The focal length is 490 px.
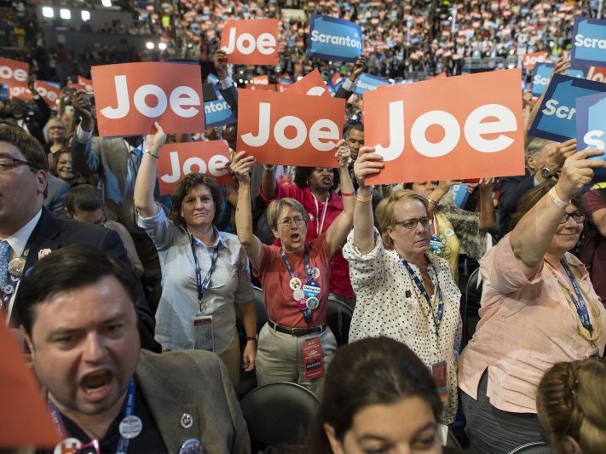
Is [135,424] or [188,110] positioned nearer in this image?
[135,424]

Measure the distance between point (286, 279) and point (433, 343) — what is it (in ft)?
3.02

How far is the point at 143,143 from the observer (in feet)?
14.2

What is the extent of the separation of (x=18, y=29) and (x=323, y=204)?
23141mm

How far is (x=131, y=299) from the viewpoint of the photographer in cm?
133

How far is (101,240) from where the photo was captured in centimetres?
180

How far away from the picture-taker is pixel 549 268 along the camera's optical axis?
6.88 ft

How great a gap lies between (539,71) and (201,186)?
576 centimetres

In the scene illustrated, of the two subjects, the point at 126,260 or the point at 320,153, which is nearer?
the point at 126,260

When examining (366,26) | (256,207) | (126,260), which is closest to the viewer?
(126,260)

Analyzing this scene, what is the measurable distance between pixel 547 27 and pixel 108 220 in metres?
27.5

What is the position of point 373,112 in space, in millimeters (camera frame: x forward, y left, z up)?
(2316, -336, 546)

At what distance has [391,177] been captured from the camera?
7.37 feet

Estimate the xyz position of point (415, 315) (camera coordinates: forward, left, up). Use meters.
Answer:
(2.32, -0.54, -0.42)

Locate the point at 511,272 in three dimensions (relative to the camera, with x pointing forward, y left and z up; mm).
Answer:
(1887, -812, -176)

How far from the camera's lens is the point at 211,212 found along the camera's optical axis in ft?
9.65

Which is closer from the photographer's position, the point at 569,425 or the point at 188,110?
the point at 569,425

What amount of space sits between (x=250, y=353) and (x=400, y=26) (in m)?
29.9

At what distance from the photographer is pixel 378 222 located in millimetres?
2619

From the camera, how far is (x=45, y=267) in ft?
4.03

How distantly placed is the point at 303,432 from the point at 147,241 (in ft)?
7.20

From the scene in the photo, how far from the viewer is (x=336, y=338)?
307 cm

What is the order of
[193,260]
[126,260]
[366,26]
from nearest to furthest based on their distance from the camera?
[126,260] < [193,260] < [366,26]
